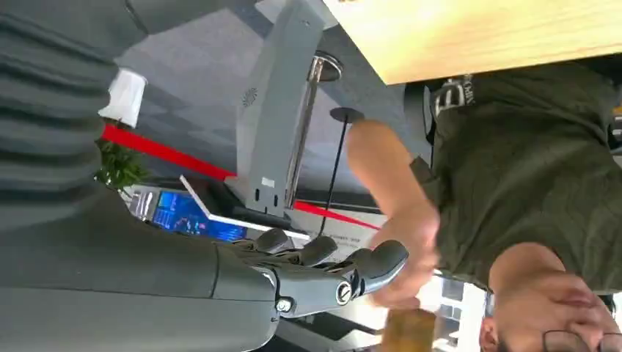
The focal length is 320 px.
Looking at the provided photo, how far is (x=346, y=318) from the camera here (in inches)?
165.84

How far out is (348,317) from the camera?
4199 mm

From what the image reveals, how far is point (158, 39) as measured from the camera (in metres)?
1.904

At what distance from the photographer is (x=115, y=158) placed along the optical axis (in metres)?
2.194
